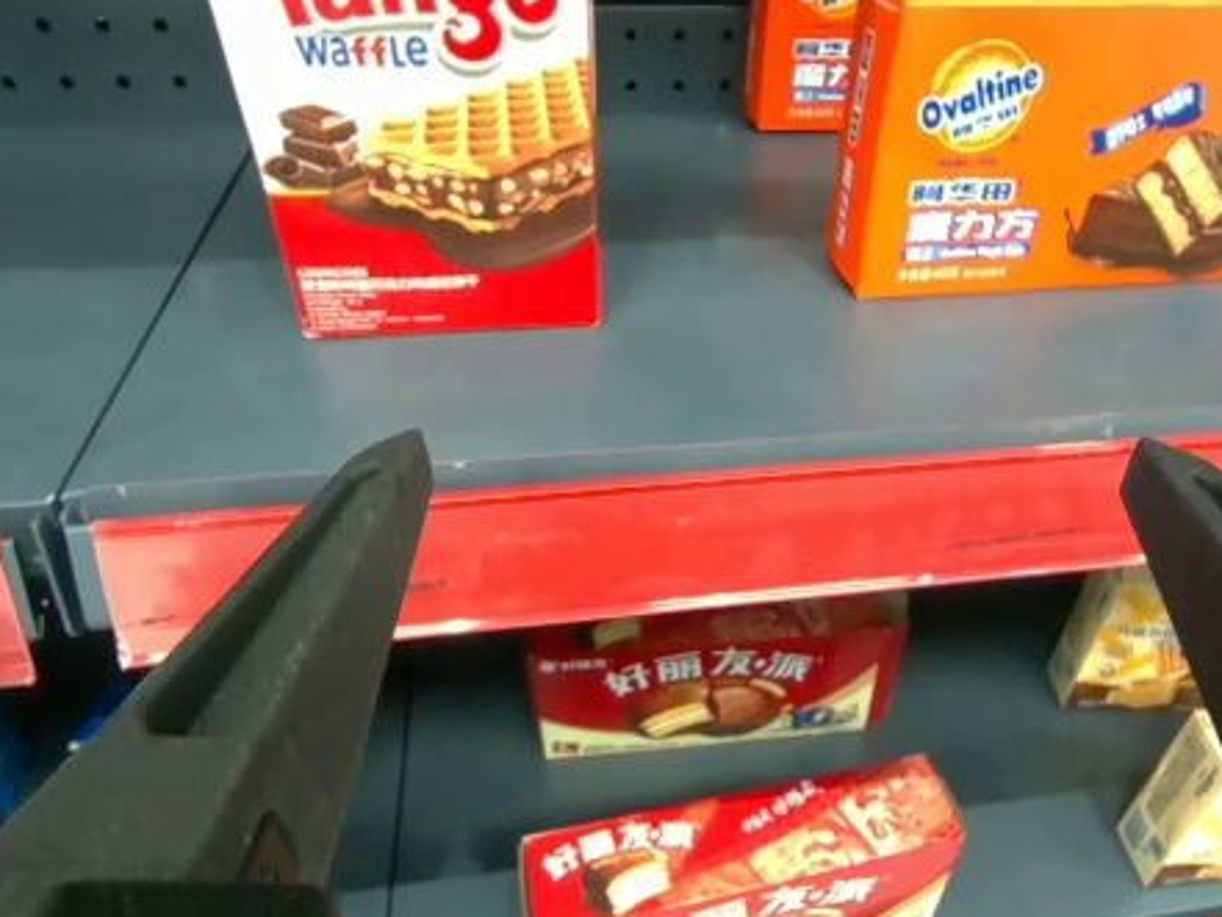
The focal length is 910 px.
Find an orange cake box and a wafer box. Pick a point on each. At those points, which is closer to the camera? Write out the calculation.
Orange cake box: at (1090, 137), depth ≈ 29.8 cm
Wafer box: at (411, 92), depth ≈ 25.1 cm
Comparison: 25.1 < 29.8
Closer to the camera: wafer box
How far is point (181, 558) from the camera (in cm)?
23.5
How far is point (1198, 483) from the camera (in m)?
0.111
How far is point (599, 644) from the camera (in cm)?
58.3
